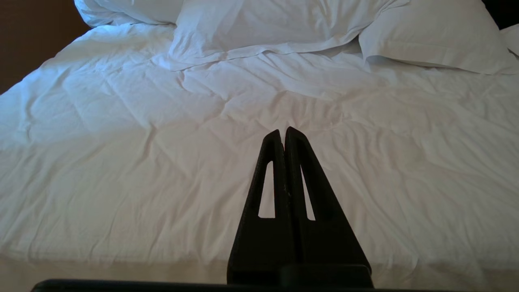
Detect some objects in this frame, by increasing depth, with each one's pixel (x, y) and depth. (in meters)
1. white pillow: [462, 34], 0.741 m
2. white pillow: [206, 31], 0.846 m

